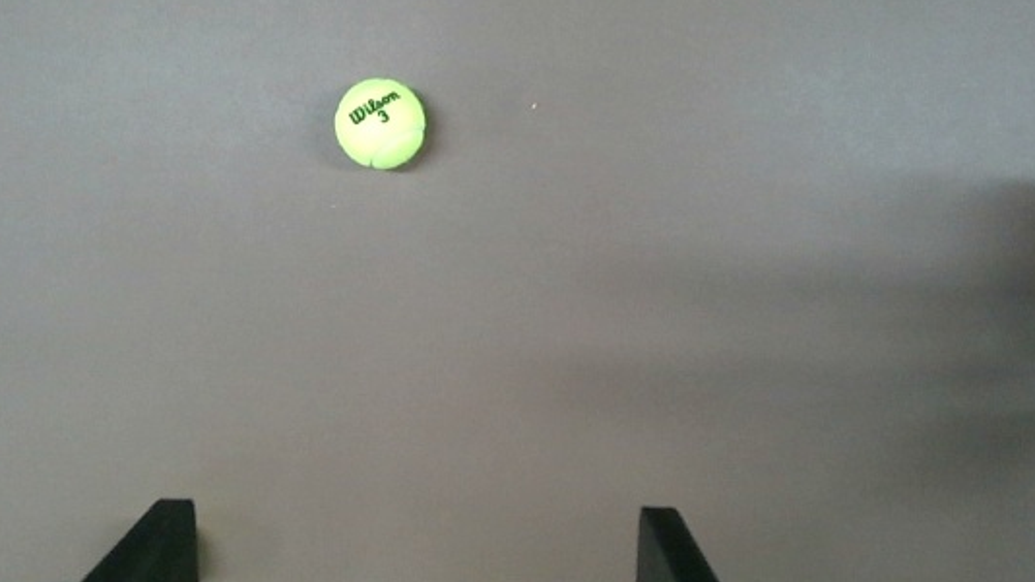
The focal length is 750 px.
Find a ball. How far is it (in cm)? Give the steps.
Position in the image: (378, 119)
Edge pixels: (380, 78), (380, 169)
Size in the image = 169 - 78 = 91 px
Actual size: about 6.8 cm
Distance from the camera = focal length * actual size / size in the image = 750 * 6.8 / 91 = 56.0 cm
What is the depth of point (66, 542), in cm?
66.9
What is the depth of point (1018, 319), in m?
0.63
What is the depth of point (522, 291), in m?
0.63
